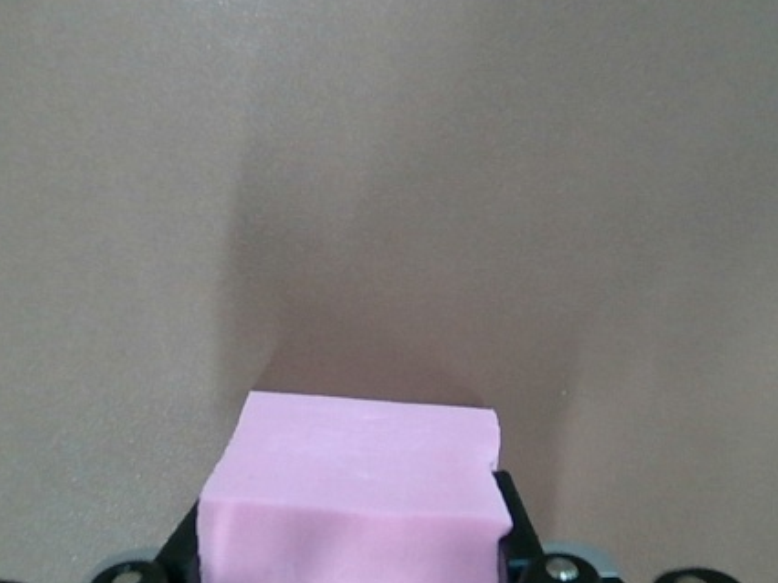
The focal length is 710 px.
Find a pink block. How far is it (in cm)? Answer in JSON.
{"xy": [353, 518], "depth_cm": 12.3}
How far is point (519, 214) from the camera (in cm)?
17.9
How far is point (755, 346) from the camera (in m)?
0.186
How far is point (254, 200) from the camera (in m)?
0.175
